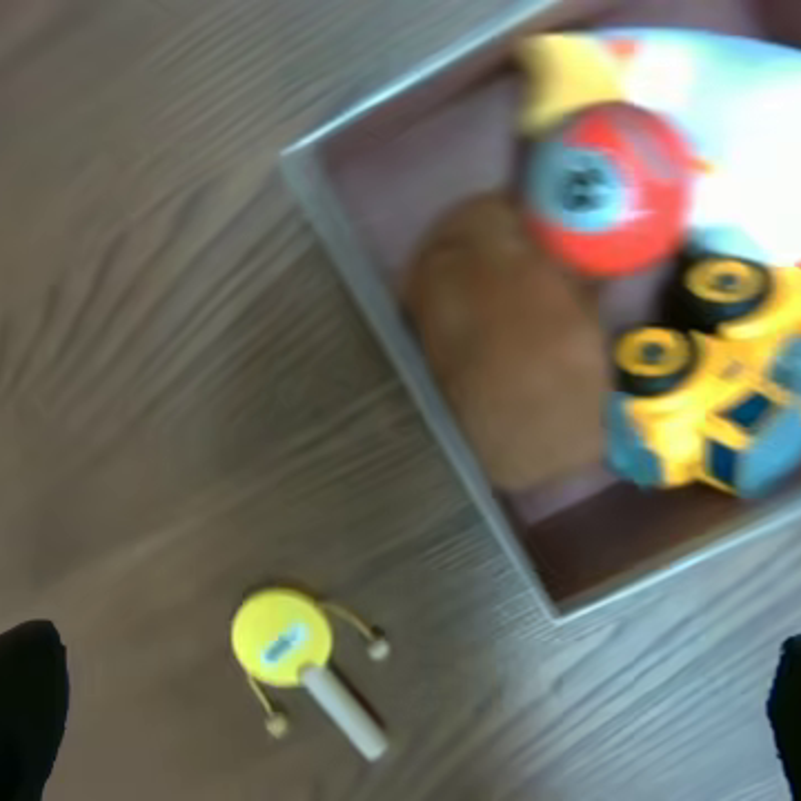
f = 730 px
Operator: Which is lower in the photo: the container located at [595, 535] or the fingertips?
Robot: the fingertips
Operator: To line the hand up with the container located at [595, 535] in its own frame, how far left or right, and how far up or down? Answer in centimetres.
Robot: 7.3 to the right and 11.3 down
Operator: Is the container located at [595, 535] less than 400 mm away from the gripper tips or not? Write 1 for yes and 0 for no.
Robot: 1
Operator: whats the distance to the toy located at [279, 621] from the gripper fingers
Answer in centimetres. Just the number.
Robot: 28.0
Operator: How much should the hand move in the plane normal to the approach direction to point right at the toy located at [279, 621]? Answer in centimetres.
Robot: 7.1 to the left and 18.1 down
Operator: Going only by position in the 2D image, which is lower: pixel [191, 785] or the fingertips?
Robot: pixel [191, 785]
